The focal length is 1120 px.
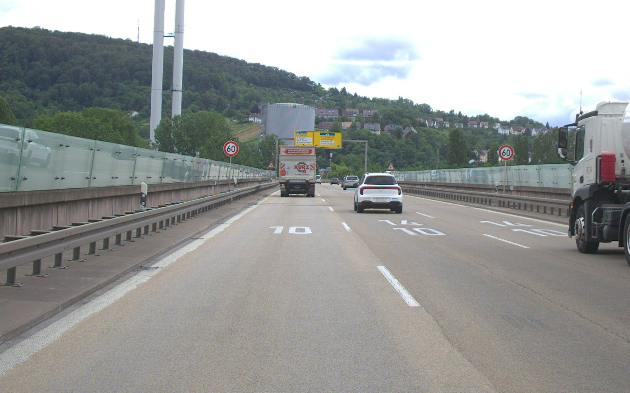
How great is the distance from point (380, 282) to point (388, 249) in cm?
785

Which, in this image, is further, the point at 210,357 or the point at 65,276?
the point at 65,276

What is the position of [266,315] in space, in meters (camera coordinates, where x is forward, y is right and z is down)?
(12.37, -0.51, 1.35)

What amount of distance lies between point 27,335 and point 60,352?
108 centimetres

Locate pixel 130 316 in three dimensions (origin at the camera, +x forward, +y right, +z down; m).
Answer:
(12.10, -1.96, 1.33)

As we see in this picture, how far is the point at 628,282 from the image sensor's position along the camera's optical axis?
16934 mm

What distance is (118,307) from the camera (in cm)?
1291

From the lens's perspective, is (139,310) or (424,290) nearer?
(139,310)

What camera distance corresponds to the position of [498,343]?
10.5m

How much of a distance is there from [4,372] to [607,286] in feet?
33.1

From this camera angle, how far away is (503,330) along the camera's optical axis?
11263 mm

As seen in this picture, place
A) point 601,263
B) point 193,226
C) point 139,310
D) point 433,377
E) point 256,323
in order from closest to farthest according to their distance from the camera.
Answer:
point 433,377
point 256,323
point 139,310
point 601,263
point 193,226

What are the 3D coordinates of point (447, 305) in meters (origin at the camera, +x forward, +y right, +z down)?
(13.39, 1.60, 1.34)

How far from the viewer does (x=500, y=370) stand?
892cm

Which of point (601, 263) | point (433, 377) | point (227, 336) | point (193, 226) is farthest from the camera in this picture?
point (193, 226)

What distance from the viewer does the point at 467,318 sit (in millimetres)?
12248

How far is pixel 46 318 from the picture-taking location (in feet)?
37.1

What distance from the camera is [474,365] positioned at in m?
9.20

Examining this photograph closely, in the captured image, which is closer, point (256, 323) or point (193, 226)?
point (256, 323)

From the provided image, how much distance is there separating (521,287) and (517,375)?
7204 mm

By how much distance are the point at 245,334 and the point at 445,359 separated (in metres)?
2.21

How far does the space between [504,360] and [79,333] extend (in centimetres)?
401

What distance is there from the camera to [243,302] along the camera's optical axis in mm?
13544
